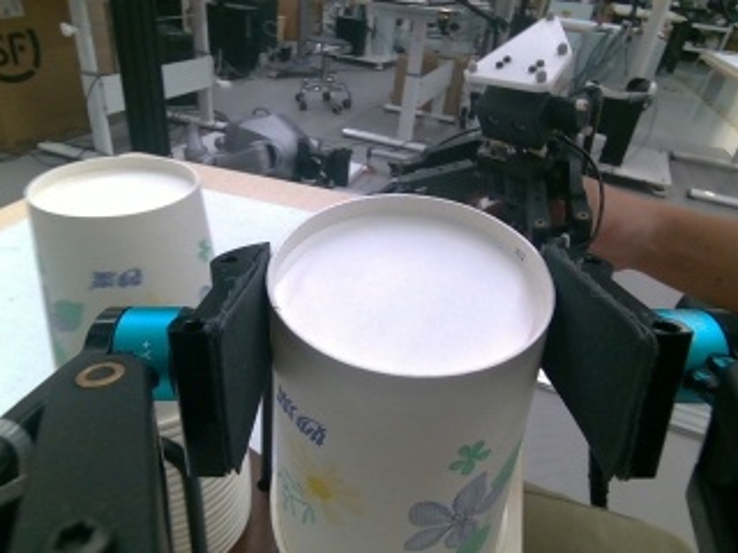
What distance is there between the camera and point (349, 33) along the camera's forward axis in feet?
14.710

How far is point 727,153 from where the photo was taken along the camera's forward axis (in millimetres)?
3280

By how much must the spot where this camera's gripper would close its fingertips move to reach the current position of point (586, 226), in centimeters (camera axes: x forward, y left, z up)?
(14.2, -10.3, 3.3)

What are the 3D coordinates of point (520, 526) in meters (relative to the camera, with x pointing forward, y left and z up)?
(0.293, -0.088, -0.146)

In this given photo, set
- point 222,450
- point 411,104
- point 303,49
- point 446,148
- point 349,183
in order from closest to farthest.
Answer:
point 222,450 < point 446,148 < point 349,183 < point 411,104 < point 303,49

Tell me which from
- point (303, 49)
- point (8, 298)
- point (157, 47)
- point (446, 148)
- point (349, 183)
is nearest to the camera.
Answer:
point (446, 148)

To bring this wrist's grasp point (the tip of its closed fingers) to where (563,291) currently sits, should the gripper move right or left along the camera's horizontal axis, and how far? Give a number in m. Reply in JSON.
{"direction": "right", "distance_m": 0.029}

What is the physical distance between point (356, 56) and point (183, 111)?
2.143 m

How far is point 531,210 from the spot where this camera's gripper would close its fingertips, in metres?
0.179

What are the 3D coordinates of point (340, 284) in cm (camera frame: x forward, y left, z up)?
(9.6, 0.6, -0.2)

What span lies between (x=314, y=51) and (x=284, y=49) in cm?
26.6

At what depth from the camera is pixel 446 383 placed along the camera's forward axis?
0.078 m

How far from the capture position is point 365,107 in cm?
342.0

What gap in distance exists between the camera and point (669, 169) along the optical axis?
292.0cm

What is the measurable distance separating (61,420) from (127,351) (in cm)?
2.0

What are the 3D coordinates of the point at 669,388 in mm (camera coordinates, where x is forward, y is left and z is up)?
(72, -43, -16)

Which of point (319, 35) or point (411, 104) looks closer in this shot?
point (411, 104)

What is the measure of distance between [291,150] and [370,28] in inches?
116.15

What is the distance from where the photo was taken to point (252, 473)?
10.70 inches

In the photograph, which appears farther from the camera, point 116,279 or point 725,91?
point 725,91

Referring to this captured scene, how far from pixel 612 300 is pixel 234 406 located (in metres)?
0.063

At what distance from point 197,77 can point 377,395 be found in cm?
281.1

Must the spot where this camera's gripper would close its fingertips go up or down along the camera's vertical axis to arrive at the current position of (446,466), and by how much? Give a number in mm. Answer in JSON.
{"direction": "down", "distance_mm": 26}

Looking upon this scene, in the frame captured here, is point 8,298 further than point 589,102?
Yes

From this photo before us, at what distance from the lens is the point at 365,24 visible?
4.442 m

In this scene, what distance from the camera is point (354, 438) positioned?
85 millimetres

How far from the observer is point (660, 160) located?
9.325 feet
